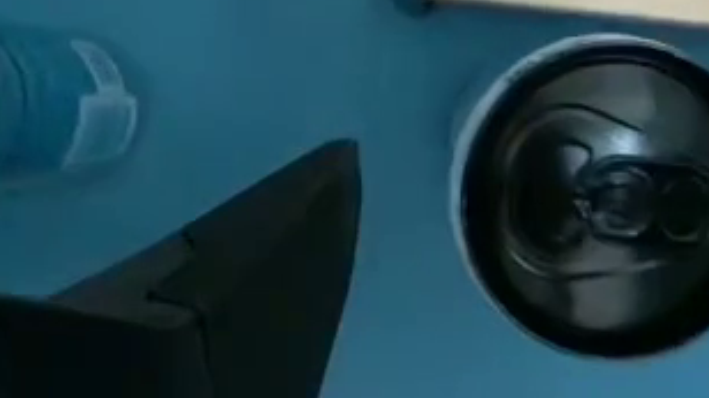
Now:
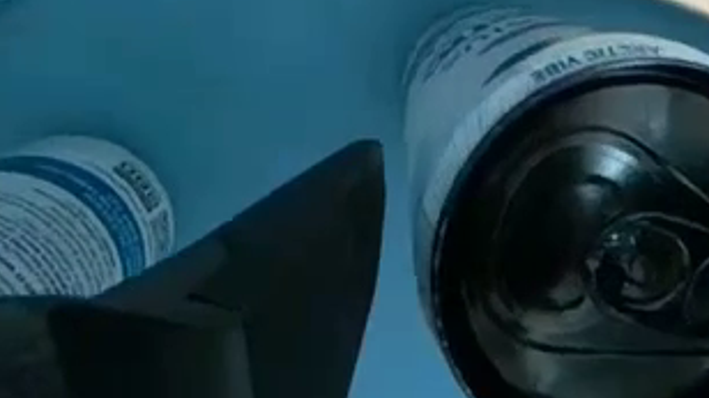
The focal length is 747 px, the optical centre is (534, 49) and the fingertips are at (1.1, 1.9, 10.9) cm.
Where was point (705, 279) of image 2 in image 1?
[671, 200]
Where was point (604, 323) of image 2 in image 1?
[603, 250]
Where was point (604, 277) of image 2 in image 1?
[595, 214]
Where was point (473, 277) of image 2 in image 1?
[498, 233]
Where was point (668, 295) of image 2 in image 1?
[647, 219]
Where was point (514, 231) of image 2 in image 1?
[519, 194]
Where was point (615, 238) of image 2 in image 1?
[597, 183]
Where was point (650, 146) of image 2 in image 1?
[606, 111]
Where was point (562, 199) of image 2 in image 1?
[549, 163]
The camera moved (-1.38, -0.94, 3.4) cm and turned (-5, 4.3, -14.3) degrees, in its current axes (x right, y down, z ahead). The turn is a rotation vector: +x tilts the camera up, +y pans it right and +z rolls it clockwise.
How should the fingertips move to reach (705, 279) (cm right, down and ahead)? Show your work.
Same point in image 1: (671, 200)
Lens distortion: small
Without the rotation = (671, 200) rotated by (5, -4.3, 14.3) degrees = (580, 154)
Parallax in x = 580 - 705 = -125 px
Pixels from centre = 580 - 534 = 46 px
Depth = (focal length · move right - pixels from centre · move ahead) / parallax = (747 · (-1.38) - 46 · 3.4) / (-125) = (-1030.86 - 156.4) / (-125) = -1187.26 / (-125) = 9.5 cm
Right of the camera = (x - centre x) · depth / focal length = (705 - 534) · 9.5 / 747 = 2.2 cm
Down from the camera = (y - centre y) · depth / focal length = (279 - 49) · 9.5 / 747 = 2.9 cm
From the fingertips = (right, down, depth) - fingertips = (2.2, 2.9, 9.5) - (1.1, 1.9, 10.9) = (1.1, 1.0, -1.4) cm
Would closing now pinch that exact spot? yes
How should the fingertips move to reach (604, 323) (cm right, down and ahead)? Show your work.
Same point in image 1: (603, 250)
Lens distortion: small
Without the rotation = (603, 250) rotated by (5, -4.3, 14.3) degrees = (504, 185)
Parallax in y = 185 - 323 = -138 px
Pixels from centre = 185 - 49 = 136 px
Depth = (focal length · move down - pixels from centre · move ahead) / parallax = (747 · (-0.94) - 136 · 3.4) / (-138) = (-702.18 - 462.4) / (-138) = -1164.58 / (-138) = 8.4 cm
Right of the camera = (x - centre x) · depth / focal length = (604 - 534) · 8.4 / 747 = 0.8 cm
Down from the camera = (y - centre y) · depth / focal length = (323 - 49) · 8.4 / 747 = 3.1 cm
From the fingertips = (right, down, depth) - fingertips = (0.8, 3.1, 8.4) - (1.1, 1.9, 10.9) = (-0.3, 1.2, -2.5) cm
Would closing now pinch that exact spot? maybe
